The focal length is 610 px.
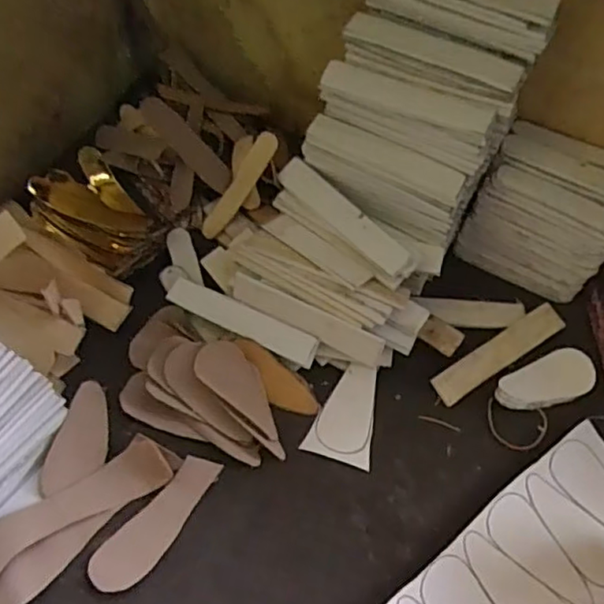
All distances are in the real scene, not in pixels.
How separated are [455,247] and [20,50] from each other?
34.7 cm

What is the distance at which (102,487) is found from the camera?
0.348 m

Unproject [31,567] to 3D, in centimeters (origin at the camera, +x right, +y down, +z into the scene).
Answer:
(-14.5, 14.2, 32.3)

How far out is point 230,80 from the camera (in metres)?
0.506

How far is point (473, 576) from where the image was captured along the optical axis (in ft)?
1.102

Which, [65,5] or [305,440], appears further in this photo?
[65,5]

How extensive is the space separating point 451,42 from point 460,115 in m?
0.043

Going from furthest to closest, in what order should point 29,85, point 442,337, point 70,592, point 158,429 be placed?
point 29,85 → point 442,337 → point 158,429 → point 70,592

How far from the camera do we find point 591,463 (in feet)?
1.223

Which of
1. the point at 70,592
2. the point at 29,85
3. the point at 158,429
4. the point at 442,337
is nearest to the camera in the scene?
the point at 70,592

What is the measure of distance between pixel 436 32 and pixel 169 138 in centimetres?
19.8

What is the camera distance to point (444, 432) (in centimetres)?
38.5

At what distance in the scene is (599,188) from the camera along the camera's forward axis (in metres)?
0.381

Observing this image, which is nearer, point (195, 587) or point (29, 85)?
point (195, 587)

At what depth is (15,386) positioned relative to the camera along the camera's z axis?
330mm

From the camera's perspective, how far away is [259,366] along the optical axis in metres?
0.387

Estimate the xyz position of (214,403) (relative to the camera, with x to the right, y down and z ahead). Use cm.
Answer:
(-5.4, 6.2, 37.2)

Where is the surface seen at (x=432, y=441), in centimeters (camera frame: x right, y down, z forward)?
(8.2, 8.8, 38.1)

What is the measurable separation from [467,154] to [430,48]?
0.219 feet

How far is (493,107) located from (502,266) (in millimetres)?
127

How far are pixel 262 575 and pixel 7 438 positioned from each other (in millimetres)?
158

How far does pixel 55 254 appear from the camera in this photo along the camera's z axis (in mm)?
413

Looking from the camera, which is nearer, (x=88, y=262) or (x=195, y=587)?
(x=195, y=587)
